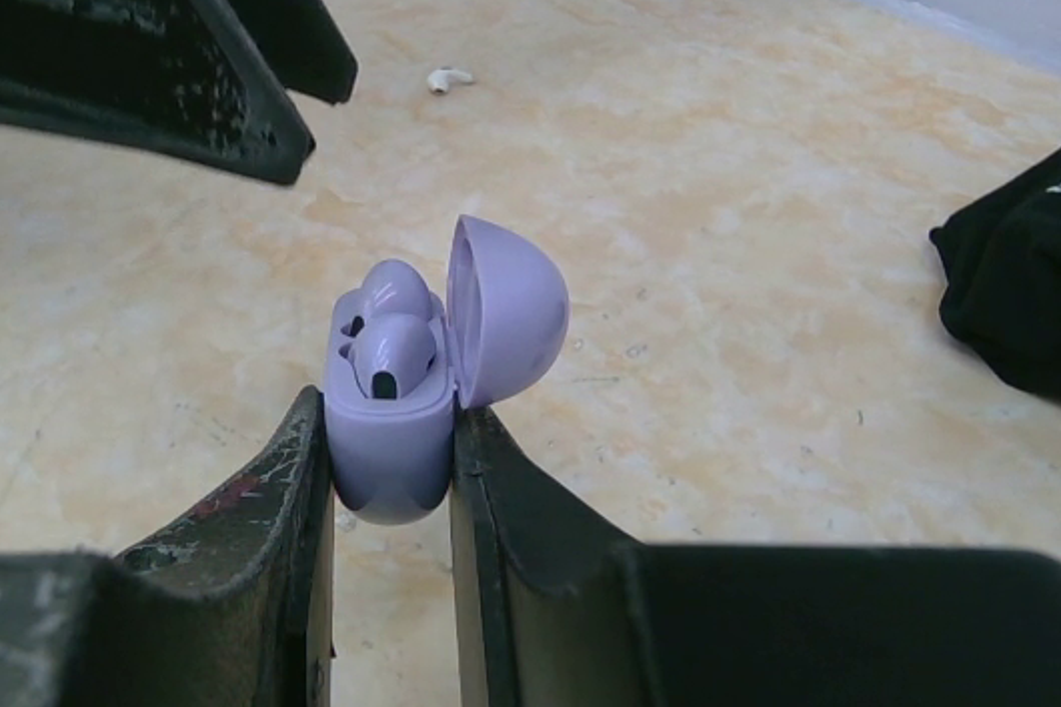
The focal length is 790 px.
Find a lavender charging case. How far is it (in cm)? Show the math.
Location: (501, 325)
Endpoints: (333, 470), (520, 238)
Apparent size = √((520 − 333)² + (470 − 238)²) = 298 px
True size ≈ 4.6 cm
Distance = focal length × true size ÷ apparent size = 790 × 4.6 ÷ 298 = 12.2 cm
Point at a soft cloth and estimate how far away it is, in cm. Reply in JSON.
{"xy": [1003, 245], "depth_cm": 31.2}
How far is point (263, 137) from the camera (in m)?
0.148
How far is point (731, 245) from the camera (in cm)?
39.4
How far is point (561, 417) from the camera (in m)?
0.318
